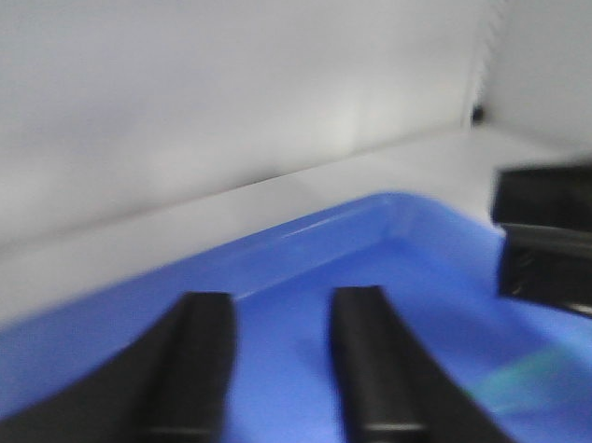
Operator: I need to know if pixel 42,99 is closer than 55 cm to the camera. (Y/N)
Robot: Y
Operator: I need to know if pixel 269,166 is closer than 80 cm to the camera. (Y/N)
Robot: Y
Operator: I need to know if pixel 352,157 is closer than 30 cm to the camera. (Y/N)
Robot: N
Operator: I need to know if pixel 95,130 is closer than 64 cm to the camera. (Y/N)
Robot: Y
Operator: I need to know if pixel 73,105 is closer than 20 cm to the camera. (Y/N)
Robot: N
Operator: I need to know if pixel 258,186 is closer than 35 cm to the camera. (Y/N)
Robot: N
